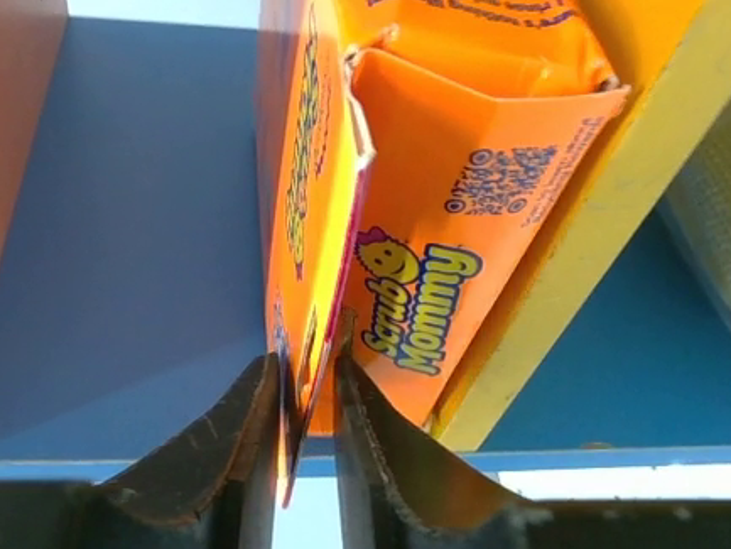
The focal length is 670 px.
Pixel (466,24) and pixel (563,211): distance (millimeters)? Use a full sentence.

A straight line from pixel (466,24) to pixel (563,211) would be 36 mm long.

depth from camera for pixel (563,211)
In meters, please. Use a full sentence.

Pixel (563,211) is at a depth of 0.113 m.

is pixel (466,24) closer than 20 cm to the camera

yes

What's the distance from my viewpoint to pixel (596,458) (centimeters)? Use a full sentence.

The depth of pixel (596,458) is 18.3 cm.

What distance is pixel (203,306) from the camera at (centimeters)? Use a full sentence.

The distance between the lens and pixel (203,306) is 18.6 cm.

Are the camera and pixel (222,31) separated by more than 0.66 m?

no

